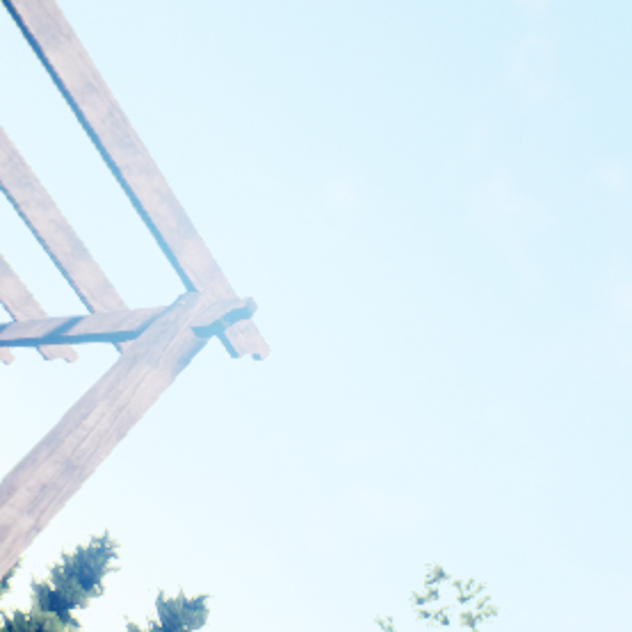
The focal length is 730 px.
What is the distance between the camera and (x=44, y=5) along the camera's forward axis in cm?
246

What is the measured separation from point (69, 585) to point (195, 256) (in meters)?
42.3

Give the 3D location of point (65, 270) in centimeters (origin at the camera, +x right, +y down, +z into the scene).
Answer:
(-120, -21, 334)

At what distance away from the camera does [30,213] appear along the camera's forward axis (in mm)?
3215

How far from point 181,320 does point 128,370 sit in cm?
30

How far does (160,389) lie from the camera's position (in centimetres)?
269

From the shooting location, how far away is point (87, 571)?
134 ft

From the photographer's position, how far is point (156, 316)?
3.06 meters

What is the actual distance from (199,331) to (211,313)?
8 cm

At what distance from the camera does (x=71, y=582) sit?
40163 mm

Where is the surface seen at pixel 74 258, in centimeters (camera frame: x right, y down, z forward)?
(-117, -27, 337)

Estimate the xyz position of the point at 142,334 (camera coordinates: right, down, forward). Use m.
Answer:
(-0.70, 0.07, 2.82)

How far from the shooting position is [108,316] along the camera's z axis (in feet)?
11.0

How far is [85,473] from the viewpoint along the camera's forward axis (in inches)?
95.3

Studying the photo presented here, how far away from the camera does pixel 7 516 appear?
86.7 inches
